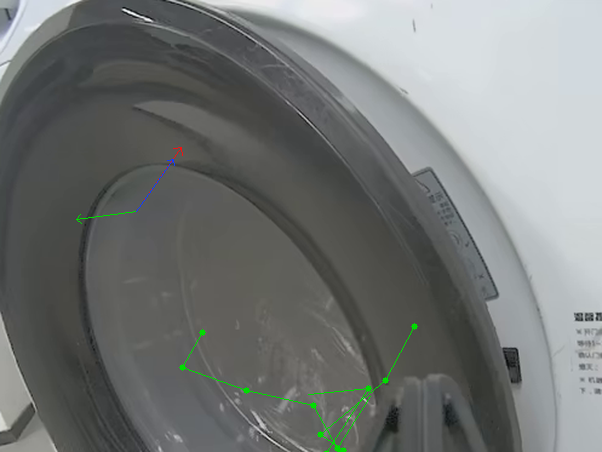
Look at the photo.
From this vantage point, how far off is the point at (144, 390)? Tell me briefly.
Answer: Depth: 58.1 cm.
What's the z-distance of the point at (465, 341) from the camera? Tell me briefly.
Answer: The camera is 27.9 cm from the point at (465, 341).
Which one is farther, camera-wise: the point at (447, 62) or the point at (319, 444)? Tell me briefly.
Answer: The farther one is the point at (319, 444).
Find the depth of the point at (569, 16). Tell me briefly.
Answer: Maybe 28.0 cm.
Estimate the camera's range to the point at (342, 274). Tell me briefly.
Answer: Somewhere near 33.1 cm.
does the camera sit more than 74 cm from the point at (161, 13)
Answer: no
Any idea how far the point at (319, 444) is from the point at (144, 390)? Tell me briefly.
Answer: About 19.3 cm.
